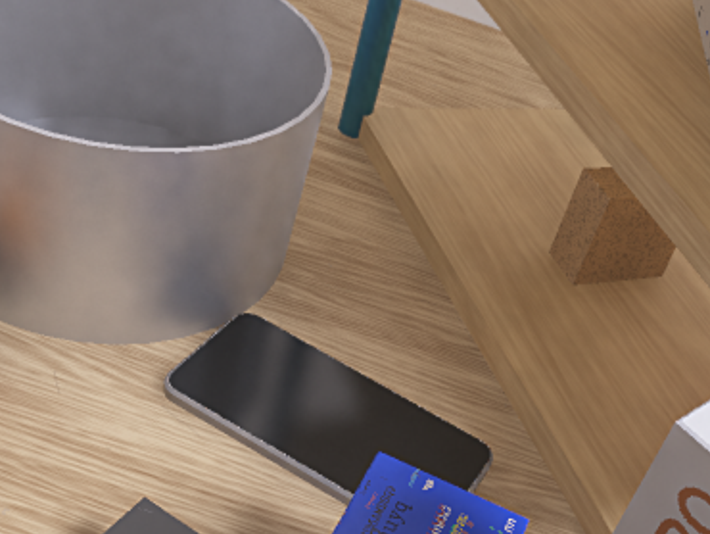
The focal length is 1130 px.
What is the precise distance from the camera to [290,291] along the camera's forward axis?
2.001 feet

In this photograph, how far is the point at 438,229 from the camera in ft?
2.14

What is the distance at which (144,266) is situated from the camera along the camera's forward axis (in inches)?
20.60

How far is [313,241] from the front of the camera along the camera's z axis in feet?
2.12

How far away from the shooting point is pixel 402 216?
68.5cm

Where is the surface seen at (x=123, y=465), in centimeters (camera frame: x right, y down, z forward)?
(-10.0, 8.6, 49.7)

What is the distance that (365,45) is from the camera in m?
0.70

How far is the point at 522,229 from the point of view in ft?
2.20

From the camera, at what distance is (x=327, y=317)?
1.966ft

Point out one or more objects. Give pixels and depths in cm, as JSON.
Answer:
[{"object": "phone", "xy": [315, 412], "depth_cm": 53.4}, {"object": "pot", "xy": [108, 81], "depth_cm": 67.6}]

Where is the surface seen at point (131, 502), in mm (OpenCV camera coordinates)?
(-94, 99, 483)
